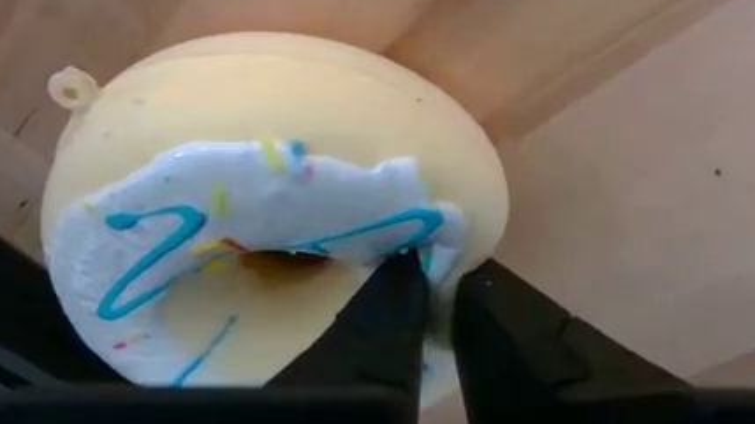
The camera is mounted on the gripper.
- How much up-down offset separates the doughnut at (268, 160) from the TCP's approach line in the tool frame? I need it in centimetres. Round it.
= 3 up
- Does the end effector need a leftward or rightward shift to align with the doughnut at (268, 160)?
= left
